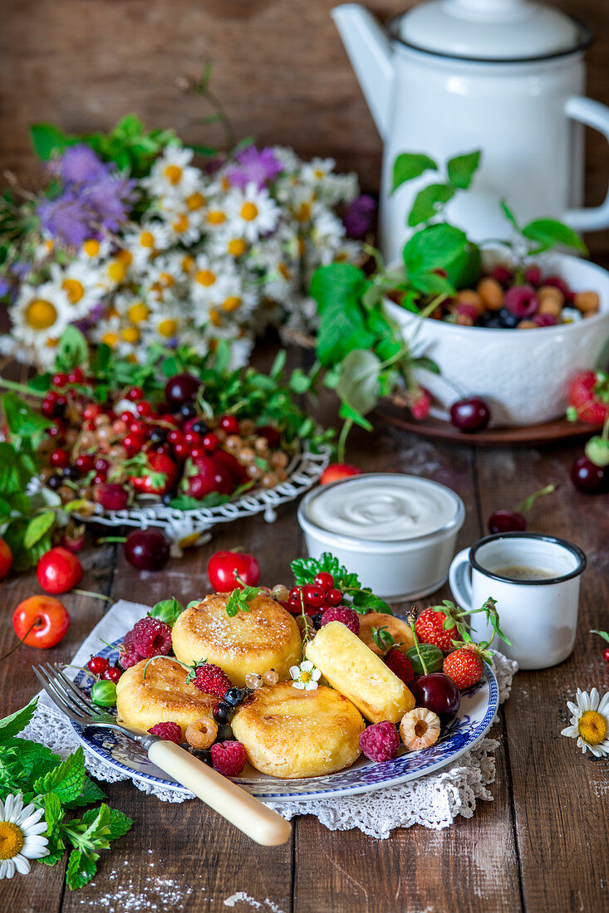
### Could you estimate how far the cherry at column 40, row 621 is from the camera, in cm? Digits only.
79.8

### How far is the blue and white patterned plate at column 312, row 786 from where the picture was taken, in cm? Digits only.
65.1

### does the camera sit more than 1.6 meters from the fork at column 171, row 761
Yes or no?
No.

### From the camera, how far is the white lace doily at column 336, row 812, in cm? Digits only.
67.3

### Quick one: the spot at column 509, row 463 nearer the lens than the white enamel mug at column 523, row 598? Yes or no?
No.

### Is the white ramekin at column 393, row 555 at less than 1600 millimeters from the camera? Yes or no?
Yes.

